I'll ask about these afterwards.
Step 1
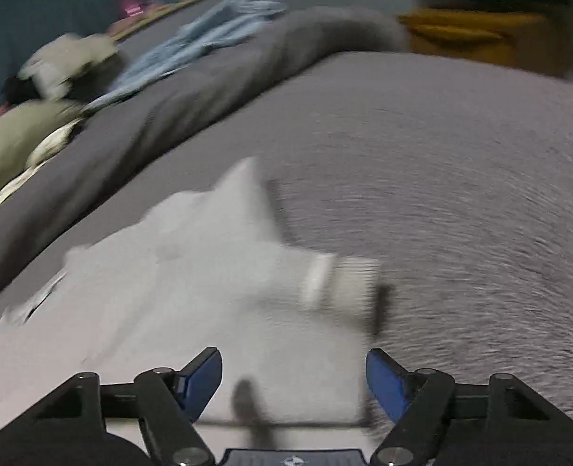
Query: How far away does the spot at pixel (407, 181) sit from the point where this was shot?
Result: Approx. 10.5 in.
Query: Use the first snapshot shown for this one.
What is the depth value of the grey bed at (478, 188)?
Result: Approx. 8.9 in.
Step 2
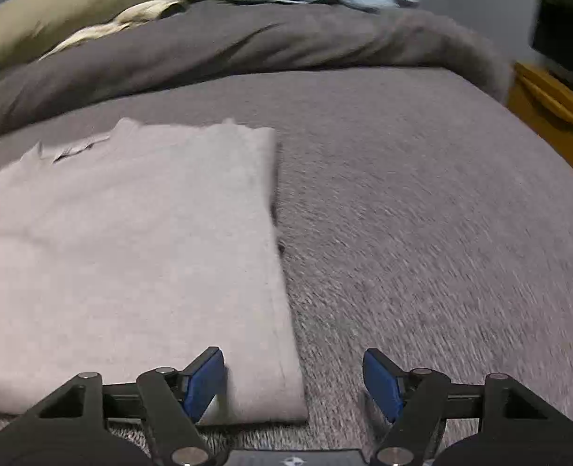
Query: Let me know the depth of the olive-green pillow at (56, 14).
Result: Approx. 25.9 in.
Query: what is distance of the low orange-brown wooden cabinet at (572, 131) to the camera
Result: Approx. 33.8 in.
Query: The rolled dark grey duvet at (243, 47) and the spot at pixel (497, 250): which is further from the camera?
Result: The rolled dark grey duvet at (243, 47).
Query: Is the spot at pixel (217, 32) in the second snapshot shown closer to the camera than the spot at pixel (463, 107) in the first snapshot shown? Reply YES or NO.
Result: NO.
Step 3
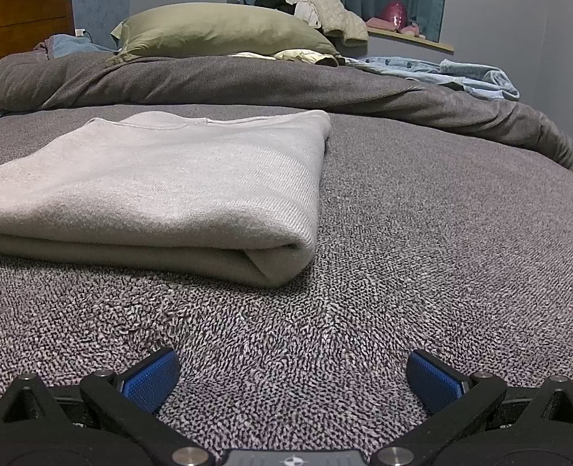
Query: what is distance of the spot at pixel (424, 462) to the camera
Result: Approx. 1.9 in.
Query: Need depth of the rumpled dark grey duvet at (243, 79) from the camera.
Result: Approx. 26.0 in.
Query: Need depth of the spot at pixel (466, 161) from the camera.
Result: Approx. 17.0 in.
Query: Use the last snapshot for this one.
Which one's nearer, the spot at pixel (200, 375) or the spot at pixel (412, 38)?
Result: The spot at pixel (200, 375).
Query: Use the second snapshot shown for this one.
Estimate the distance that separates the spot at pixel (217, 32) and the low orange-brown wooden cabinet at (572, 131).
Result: Approx. 44.8 in.
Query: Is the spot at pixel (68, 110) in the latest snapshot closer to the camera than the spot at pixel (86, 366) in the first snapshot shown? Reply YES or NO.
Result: NO.
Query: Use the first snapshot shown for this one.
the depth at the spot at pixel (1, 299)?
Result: Approx. 19.7 in.
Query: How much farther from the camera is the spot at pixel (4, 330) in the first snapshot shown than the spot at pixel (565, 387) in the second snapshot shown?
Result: 7.8 in.
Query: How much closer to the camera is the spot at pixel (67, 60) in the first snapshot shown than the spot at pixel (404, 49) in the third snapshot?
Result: 21.4 in.
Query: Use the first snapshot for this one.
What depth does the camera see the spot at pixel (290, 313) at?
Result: Approx. 7.8 in.
